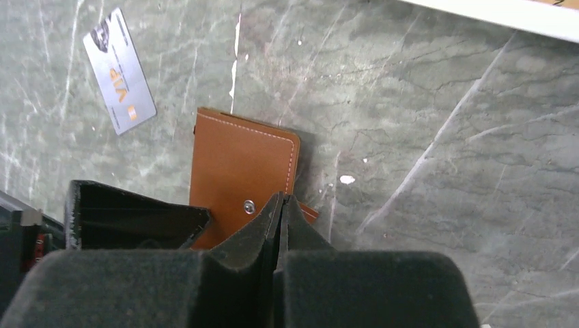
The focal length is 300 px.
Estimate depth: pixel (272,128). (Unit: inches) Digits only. 6.4
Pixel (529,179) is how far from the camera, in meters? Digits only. 0.133
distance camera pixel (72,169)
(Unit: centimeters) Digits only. 29.2
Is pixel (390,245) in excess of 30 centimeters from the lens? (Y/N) N
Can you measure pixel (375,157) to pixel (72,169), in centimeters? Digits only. 29.6
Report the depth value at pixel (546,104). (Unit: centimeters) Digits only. 12.6
